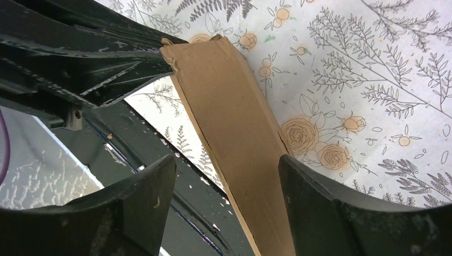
**Find the distance between the floral cloth @ column 349, row 57 and the camera.
a. 12 cm b. 7 cm c. 22 cm**
c

**If the end effector travels 5 cm straight along where it's pointed, does it stop short of the box @ column 233, row 119?
a. Yes b. No**
b

**Lateral offset direction of the floral cloth @ column 349, row 57 relative to the TCP: left or right?
a. left b. right**
b

